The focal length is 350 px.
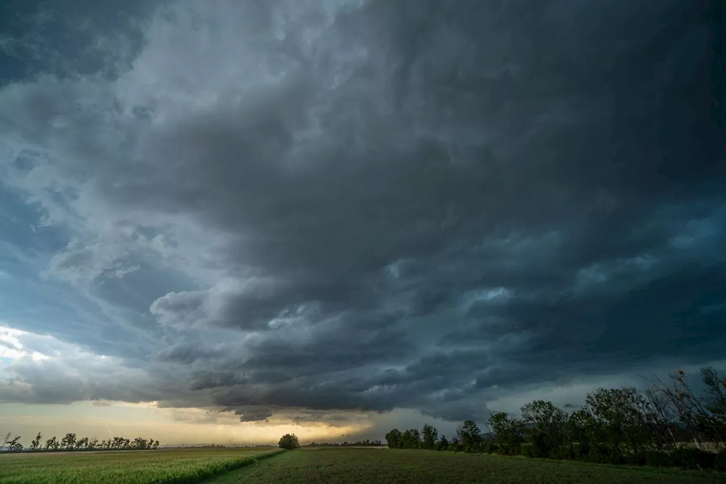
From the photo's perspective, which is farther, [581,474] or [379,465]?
[379,465]

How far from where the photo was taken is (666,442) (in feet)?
252

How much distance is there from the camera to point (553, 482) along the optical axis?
39.0 metres

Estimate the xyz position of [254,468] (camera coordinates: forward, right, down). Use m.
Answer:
(68.19, -21.11, 43.99)

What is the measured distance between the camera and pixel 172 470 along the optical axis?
48750mm

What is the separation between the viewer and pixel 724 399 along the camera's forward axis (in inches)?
2721

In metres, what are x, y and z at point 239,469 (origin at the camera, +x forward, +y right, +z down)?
(66.88, -23.62, 43.36)

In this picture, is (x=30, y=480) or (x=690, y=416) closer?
(x=30, y=480)

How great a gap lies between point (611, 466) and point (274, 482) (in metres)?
58.5

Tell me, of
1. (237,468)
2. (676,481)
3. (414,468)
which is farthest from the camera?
(237,468)

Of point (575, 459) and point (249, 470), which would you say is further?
point (575, 459)

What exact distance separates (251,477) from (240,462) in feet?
105

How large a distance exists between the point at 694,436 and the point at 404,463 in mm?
62790

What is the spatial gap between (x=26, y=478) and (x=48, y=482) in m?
8.23

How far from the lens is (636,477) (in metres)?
43.8

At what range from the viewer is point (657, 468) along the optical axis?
181 ft

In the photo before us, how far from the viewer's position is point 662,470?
52406 millimetres

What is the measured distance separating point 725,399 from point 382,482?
7529 centimetres

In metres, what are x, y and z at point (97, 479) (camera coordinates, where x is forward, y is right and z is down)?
(41.19, -31.20, 27.90)

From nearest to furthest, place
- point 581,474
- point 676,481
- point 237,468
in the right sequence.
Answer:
point 676,481, point 581,474, point 237,468

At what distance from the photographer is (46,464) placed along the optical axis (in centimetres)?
7175

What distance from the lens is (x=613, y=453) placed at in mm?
66938

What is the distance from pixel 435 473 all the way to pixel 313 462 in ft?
134
